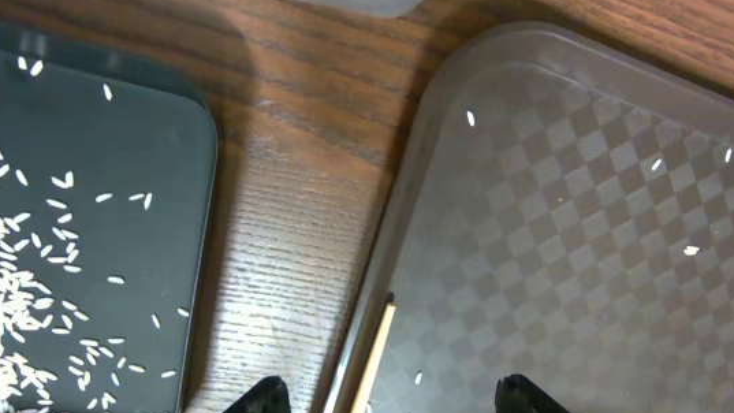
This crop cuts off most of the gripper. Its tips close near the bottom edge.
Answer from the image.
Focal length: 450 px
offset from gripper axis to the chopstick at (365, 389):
0.5 inches to the left, 3.7 inches down
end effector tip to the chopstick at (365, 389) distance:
5.4 inches
